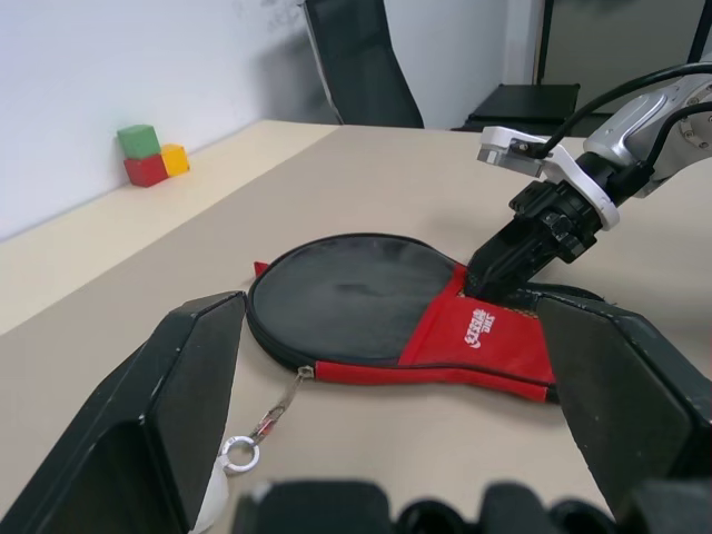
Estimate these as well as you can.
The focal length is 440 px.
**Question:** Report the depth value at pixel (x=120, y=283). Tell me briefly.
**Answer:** Around 444 millimetres.

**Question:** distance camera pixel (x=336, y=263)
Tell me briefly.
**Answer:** Maybe 417 millimetres.

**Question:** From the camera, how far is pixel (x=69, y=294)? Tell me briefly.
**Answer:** Maybe 436 millimetres.

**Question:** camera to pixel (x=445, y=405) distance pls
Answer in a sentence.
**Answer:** The camera is 279 millimetres from pixel (x=445, y=405).

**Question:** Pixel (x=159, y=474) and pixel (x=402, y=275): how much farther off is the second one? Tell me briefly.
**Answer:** 329 millimetres, approximately.

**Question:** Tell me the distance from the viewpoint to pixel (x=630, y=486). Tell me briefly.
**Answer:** 69 millimetres or so.

